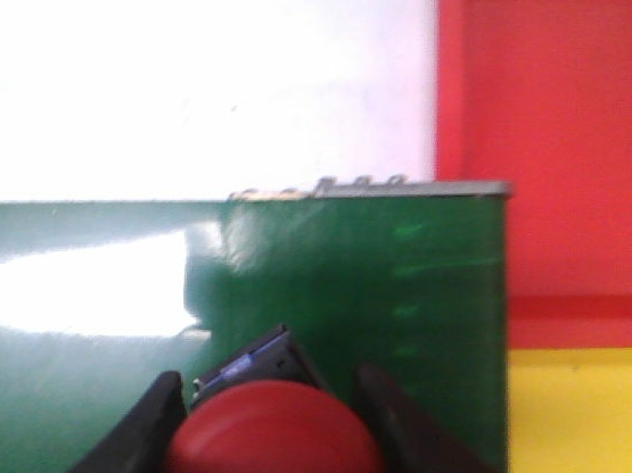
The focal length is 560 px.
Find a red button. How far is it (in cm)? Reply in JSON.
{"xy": [273, 466], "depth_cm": 8.4}
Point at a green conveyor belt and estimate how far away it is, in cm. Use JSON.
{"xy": [51, 341], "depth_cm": 20.5}
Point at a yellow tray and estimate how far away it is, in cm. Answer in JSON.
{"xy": [575, 438], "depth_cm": 28.3}
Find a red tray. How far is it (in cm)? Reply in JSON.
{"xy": [535, 148], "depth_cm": 29.6}
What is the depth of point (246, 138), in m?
0.286
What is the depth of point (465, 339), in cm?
21.5
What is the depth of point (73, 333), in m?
0.206
